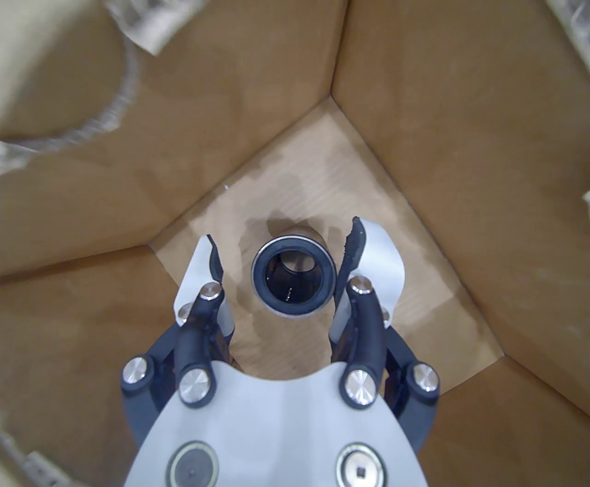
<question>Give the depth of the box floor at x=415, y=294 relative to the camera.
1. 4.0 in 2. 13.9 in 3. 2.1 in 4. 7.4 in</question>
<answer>4</answer>
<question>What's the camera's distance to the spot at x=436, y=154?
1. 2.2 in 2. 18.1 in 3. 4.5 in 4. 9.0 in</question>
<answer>3</answer>
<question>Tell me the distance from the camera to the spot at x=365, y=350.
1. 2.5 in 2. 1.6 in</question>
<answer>1</answer>
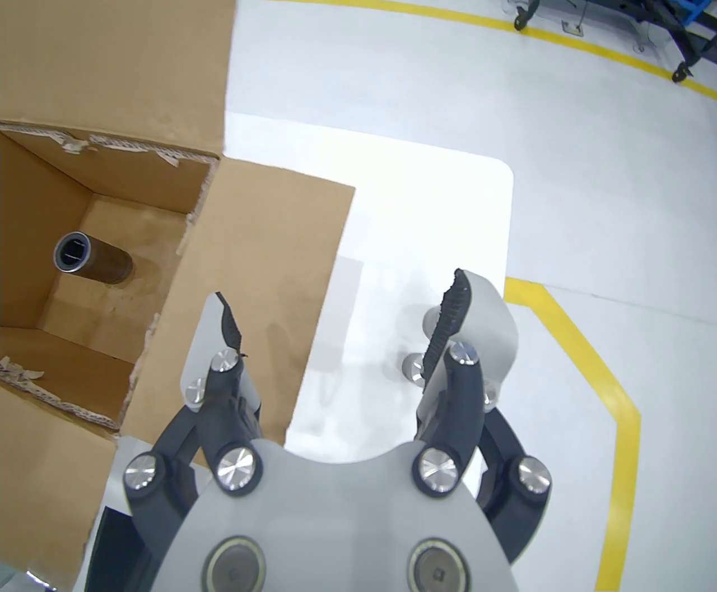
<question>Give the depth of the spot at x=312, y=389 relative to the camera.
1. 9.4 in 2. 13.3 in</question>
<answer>2</answer>
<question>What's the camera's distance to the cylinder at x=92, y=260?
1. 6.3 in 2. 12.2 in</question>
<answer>2</answer>
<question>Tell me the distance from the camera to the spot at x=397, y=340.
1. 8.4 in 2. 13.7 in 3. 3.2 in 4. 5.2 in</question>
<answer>2</answer>
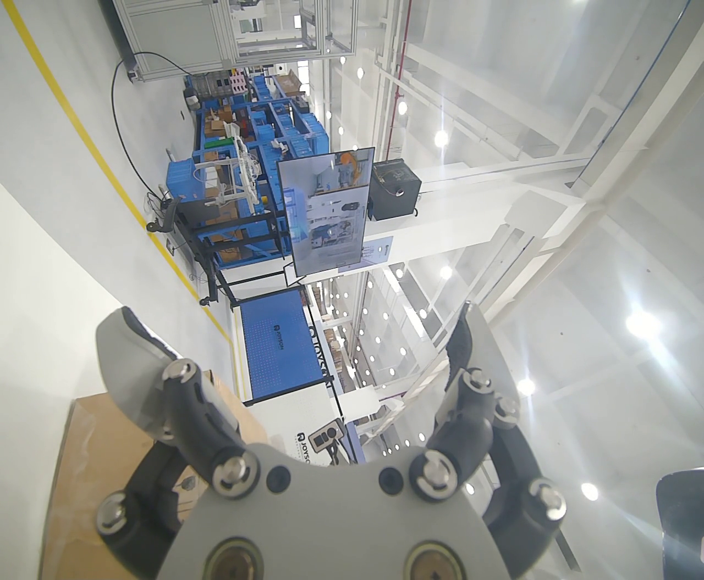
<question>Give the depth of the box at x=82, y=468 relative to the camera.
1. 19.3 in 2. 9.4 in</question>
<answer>2</answer>
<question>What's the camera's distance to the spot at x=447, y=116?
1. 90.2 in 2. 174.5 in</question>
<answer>2</answer>
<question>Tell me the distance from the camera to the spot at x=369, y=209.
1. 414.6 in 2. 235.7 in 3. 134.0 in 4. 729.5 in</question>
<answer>3</answer>
